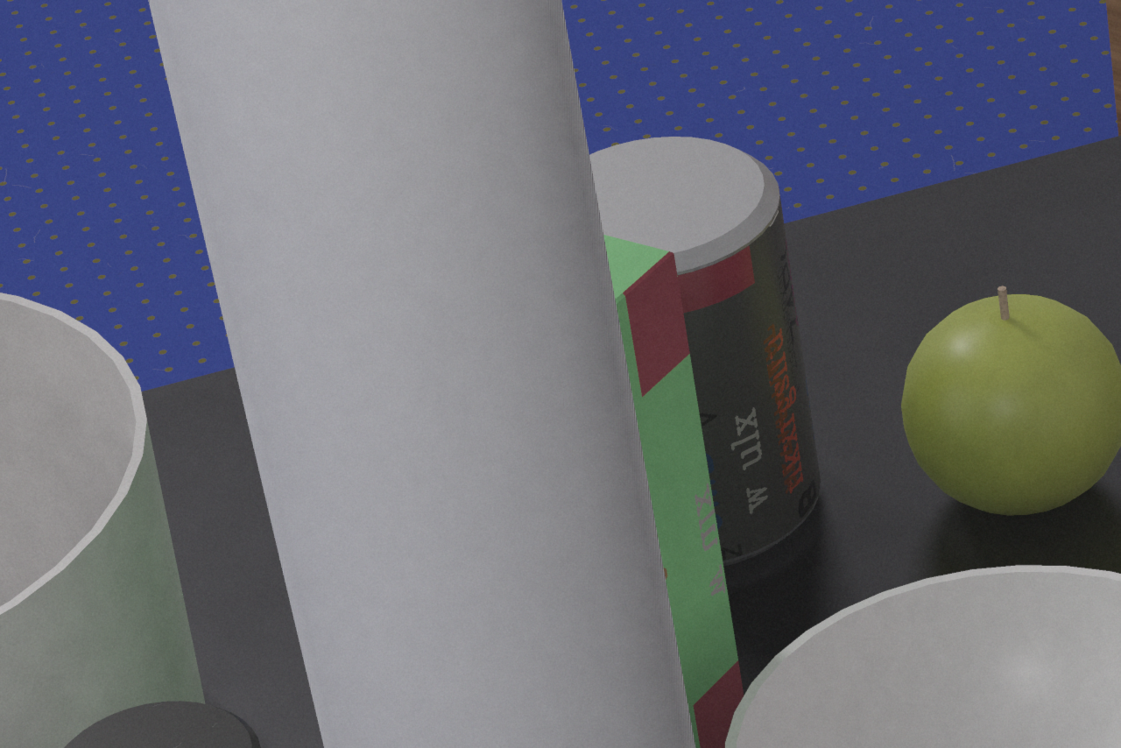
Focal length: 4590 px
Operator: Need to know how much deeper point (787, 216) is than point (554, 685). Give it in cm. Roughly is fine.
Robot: The extra depth of point (787, 216) over point (554, 685) is 236 cm.
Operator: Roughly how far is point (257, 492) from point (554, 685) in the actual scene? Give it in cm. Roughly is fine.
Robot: Point (257, 492) and point (554, 685) sit about 52 cm from each other.
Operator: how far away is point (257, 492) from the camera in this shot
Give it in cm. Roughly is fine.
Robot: The camera is separated from point (257, 492) by 142 cm.
